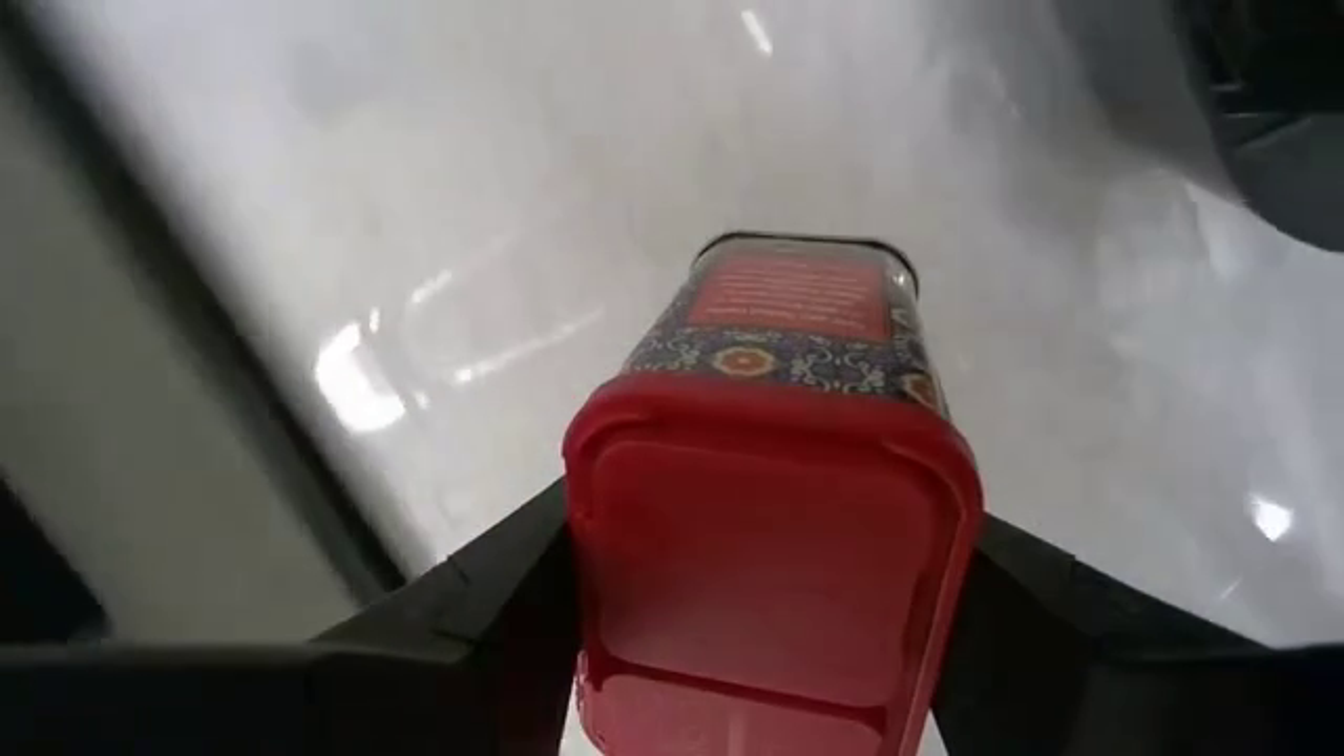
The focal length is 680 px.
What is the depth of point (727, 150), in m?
0.198
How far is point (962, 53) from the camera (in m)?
0.173
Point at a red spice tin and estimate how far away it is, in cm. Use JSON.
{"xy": [778, 507], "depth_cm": 7.7}
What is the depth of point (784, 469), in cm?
7.5
